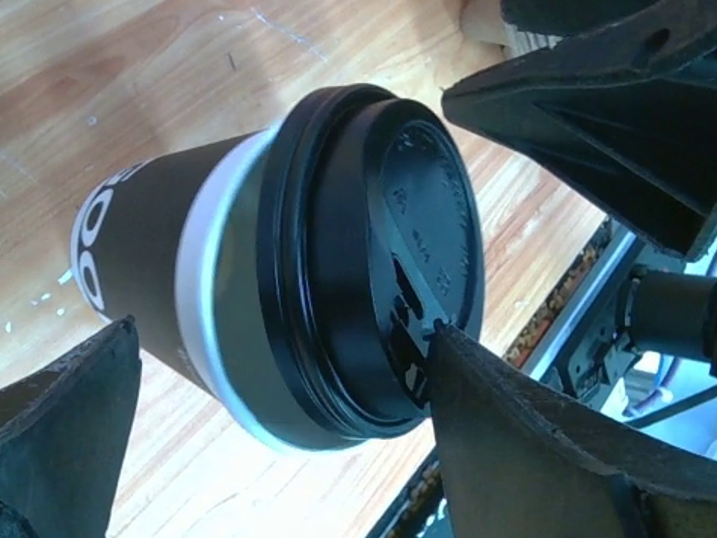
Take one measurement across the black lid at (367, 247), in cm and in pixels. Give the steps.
Actual size ≈ 8.0 cm
Opposite edges: (350, 87), (389, 436)
Apparent size = sqrt((389 - 350)^2 + (436 - 87)^2) = 351 px
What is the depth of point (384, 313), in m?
0.135
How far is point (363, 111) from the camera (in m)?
0.149
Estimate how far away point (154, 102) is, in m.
0.242
